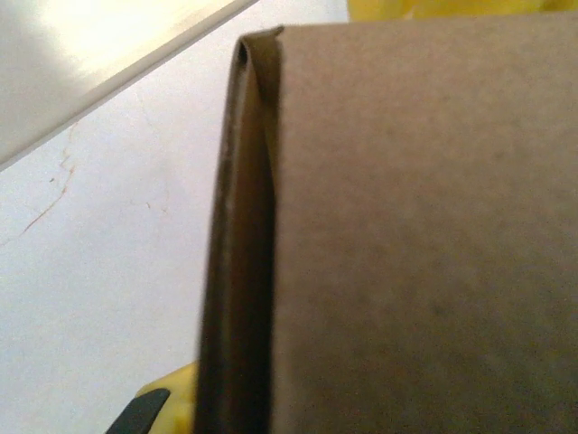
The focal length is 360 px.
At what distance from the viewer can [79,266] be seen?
0.689ft

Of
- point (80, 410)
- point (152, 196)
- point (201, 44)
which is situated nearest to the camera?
point (80, 410)

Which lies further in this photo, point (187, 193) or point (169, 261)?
point (187, 193)

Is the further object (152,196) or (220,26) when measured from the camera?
(220,26)

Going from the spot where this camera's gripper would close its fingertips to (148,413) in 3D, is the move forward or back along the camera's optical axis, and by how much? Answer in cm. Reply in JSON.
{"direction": "back", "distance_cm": 3.6}

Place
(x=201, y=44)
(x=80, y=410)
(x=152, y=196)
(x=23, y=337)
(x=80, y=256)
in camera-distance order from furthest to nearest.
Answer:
(x=201, y=44) > (x=152, y=196) > (x=80, y=256) > (x=23, y=337) > (x=80, y=410)

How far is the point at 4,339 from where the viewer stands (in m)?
0.186

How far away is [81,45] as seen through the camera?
30.3 centimetres

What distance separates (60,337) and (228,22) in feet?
1.119

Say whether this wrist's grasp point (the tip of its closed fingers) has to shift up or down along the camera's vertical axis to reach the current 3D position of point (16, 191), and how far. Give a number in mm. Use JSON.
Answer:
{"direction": "up", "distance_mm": 53}

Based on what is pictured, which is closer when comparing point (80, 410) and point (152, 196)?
point (80, 410)

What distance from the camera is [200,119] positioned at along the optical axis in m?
0.284

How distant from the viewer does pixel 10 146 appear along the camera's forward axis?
0.288 meters

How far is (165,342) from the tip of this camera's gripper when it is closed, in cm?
11.1

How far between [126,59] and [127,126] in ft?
0.330

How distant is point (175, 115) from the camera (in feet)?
0.953

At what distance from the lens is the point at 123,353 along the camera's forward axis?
0.583 ft

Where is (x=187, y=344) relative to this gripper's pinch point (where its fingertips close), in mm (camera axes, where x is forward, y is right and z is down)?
(84, -53, 30)

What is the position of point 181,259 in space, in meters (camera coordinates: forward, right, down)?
(0.208, -0.063, 0.025)

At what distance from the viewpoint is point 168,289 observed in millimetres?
197

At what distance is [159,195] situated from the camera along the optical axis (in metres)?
0.239

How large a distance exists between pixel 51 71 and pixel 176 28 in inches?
5.39

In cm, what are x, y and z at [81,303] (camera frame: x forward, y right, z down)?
(19.6, -11.6, 4.8)

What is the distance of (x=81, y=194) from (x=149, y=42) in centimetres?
19.4

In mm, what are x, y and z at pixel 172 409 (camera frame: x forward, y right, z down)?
(58, -19, 32)

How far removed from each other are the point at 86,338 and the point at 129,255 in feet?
0.166

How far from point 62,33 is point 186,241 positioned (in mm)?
219
